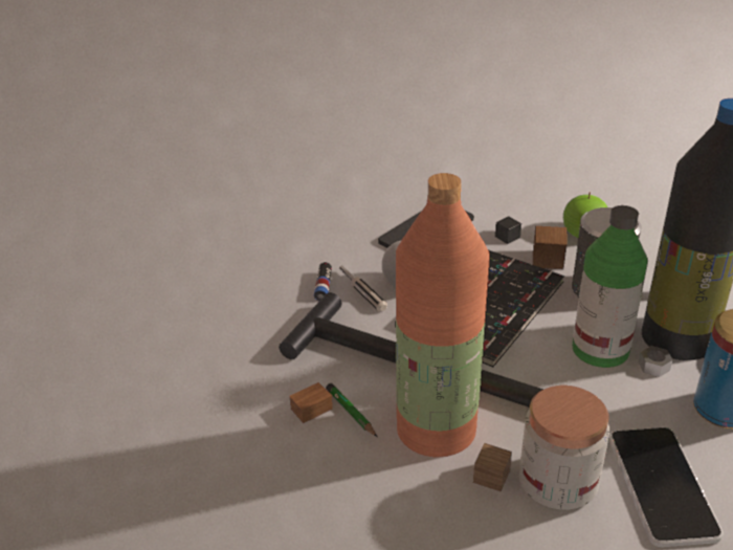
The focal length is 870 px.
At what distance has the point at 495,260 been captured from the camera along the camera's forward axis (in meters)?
1.192

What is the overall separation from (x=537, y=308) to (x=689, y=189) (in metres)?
0.261

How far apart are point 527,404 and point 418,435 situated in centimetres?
13.9

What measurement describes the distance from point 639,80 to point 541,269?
0.707m

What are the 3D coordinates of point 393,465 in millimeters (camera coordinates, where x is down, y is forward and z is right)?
(201, 912, 28)

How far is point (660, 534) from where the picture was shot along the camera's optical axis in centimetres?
82.3

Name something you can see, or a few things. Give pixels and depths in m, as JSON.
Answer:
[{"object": "block", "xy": [311, 402], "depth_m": 0.961}, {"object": "battery", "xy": [323, 280], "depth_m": 1.152}, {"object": "bottle", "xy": [703, 236], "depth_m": 0.932}]

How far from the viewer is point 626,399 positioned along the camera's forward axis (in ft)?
3.223

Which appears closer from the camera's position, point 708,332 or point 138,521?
point 138,521

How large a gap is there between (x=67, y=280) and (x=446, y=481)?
0.616 m

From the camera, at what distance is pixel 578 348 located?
3.397ft

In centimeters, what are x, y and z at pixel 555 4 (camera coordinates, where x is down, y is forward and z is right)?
(-64.1, 205.5, 44.9)

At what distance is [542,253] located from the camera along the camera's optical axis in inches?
46.35

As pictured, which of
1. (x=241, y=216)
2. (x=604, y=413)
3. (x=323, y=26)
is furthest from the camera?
(x=323, y=26)

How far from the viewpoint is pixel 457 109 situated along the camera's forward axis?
1.606 metres

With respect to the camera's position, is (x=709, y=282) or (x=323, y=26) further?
(x=323, y=26)

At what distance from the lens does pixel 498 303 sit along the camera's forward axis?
3.655 feet

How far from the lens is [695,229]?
3.061ft
